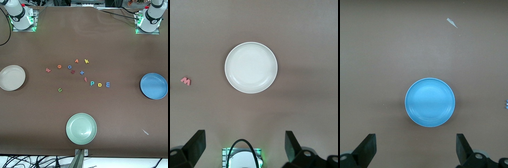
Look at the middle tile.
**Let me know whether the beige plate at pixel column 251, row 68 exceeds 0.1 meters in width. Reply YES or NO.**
YES

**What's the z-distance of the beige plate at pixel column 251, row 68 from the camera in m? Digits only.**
0.53

